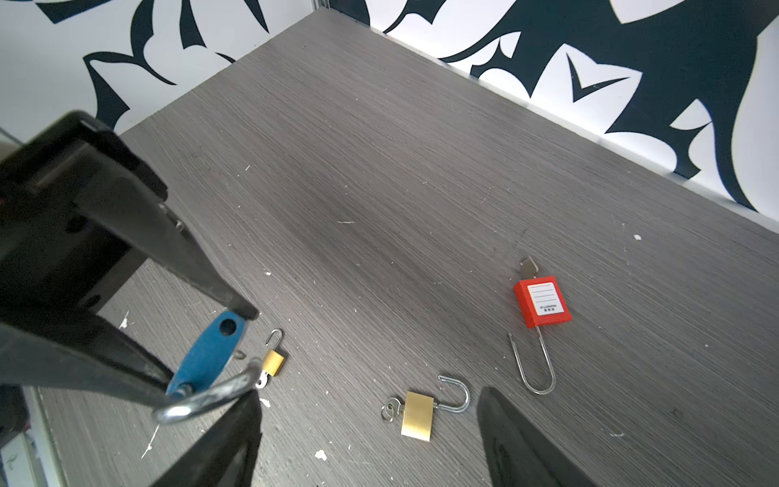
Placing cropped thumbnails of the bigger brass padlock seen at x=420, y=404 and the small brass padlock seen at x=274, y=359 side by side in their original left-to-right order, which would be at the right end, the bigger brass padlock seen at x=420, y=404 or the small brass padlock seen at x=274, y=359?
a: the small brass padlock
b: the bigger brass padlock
b: the bigger brass padlock
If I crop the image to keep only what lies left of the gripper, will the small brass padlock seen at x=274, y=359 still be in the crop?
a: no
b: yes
b: yes
